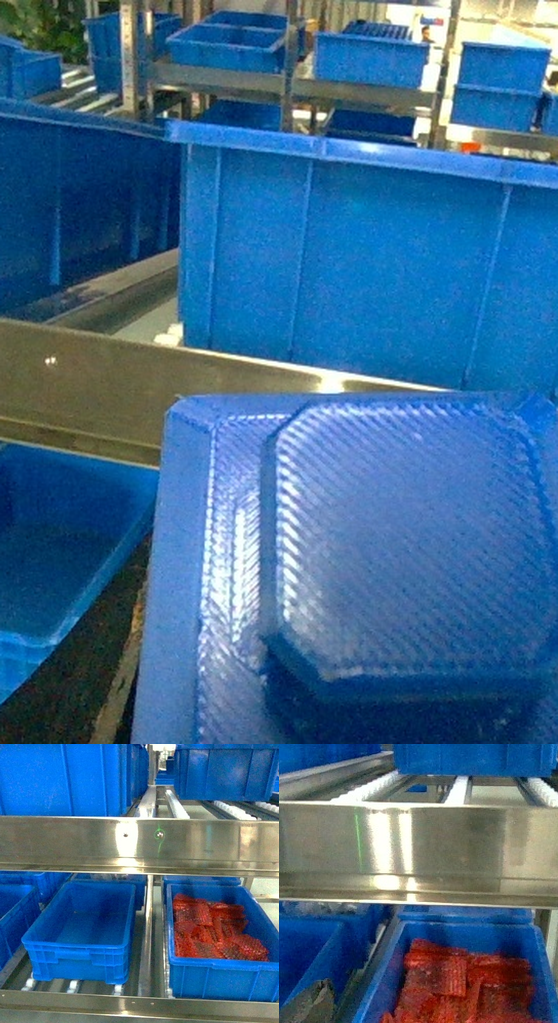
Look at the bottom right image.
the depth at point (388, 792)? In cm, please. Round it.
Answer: Depth: 76 centimetres.
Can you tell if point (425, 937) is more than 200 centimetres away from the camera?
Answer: nope
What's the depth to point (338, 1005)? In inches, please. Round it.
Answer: 39 inches.
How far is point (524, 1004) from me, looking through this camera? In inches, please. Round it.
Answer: Approximately 35 inches.
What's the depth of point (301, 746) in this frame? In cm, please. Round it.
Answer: 75 centimetres, roughly.
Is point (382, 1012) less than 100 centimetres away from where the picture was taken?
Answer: yep
